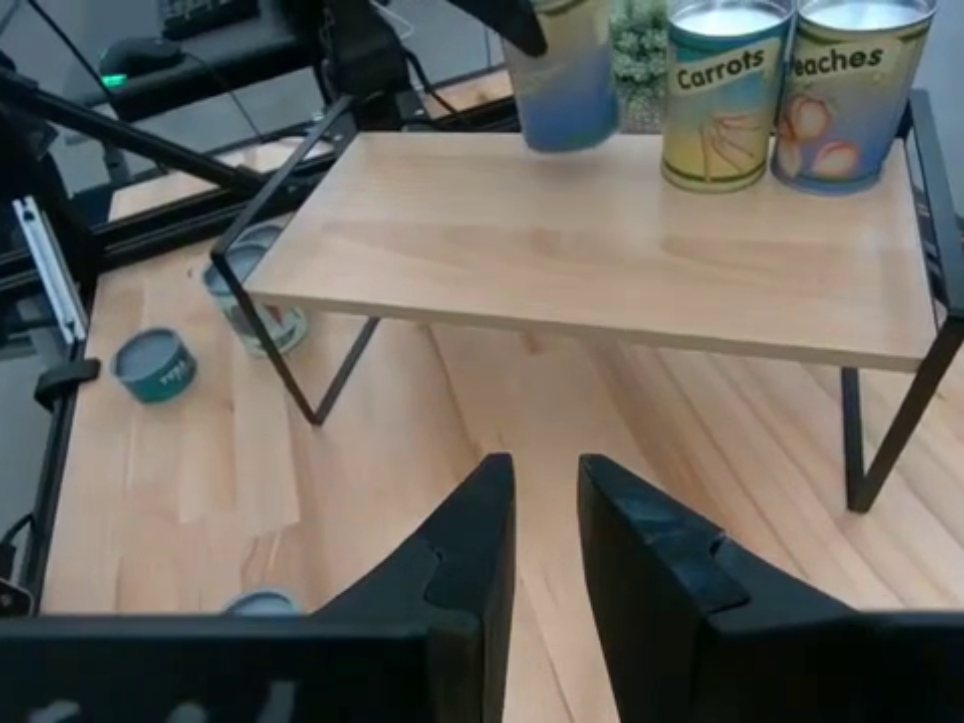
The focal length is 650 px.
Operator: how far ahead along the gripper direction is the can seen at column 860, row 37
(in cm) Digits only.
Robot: 26.6
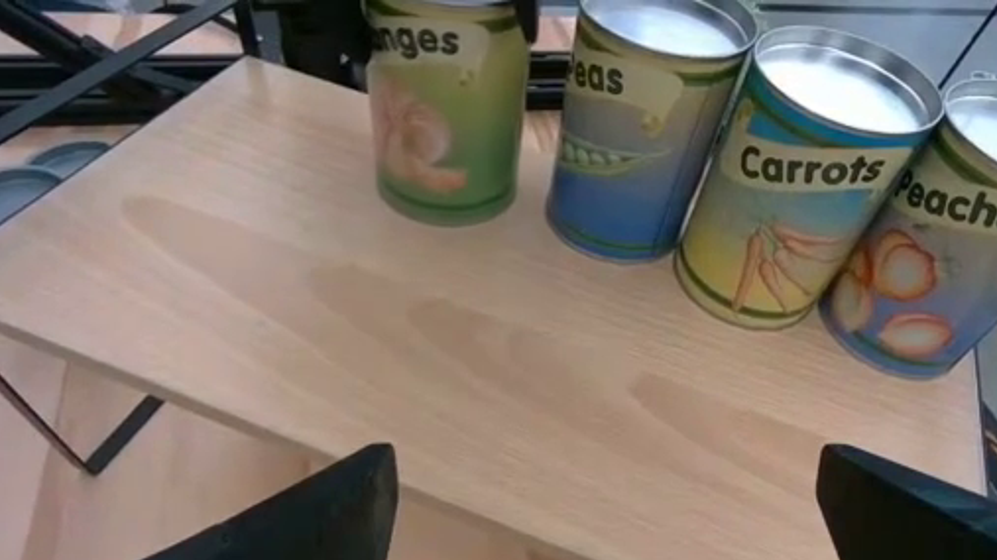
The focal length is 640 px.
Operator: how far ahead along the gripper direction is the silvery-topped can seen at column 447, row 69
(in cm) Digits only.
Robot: 15.7
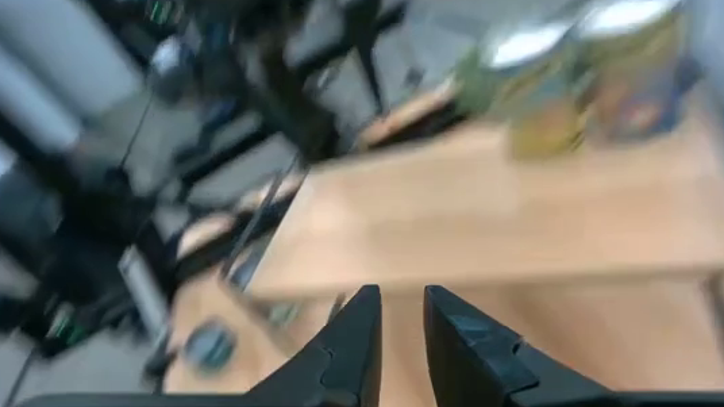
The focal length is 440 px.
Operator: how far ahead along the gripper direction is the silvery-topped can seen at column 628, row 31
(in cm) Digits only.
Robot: 22.2
